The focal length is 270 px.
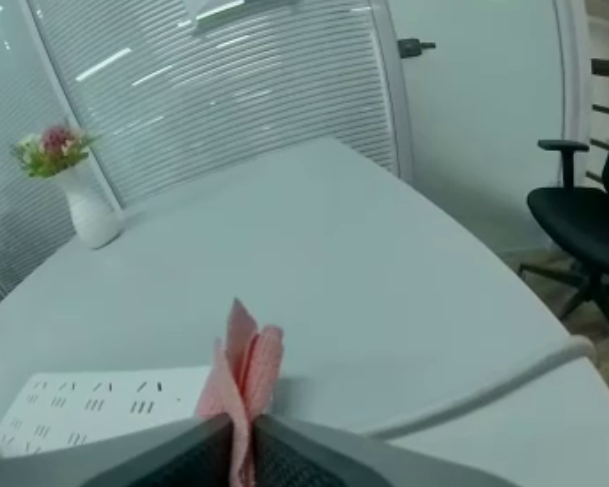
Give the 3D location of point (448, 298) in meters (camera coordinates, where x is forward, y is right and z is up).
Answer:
(0.191, 0.108, -0.037)

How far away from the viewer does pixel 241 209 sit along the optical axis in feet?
1.517

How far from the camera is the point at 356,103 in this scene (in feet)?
3.024

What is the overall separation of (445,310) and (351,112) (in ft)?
2.969

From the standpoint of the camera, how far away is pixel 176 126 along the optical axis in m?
0.860

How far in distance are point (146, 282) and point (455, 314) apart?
13.60 inches

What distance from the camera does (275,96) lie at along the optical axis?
2.874 ft

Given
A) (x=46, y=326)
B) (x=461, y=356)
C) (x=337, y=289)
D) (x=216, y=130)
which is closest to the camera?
(x=461, y=356)

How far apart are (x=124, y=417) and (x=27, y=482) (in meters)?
0.106

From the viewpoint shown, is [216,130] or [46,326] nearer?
[46,326]

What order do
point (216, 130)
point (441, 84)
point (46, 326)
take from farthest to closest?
point (441, 84)
point (216, 130)
point (46, 326)

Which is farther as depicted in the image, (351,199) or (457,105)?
(457,105)

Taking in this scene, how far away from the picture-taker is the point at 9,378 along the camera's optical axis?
185mm

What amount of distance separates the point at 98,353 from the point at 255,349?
8.91 inches

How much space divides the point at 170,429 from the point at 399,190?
382mm

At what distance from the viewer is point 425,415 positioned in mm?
122

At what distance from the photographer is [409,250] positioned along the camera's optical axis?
0.252m

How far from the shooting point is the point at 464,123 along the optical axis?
1067mm

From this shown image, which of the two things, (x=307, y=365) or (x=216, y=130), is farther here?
(x=216, y=130)

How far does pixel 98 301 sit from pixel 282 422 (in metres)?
0.354

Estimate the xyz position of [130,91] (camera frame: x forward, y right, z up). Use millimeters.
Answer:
(779, -581, 567)

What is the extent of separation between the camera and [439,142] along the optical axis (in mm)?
1096

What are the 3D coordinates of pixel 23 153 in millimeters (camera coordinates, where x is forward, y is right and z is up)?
(386, -587, 230)
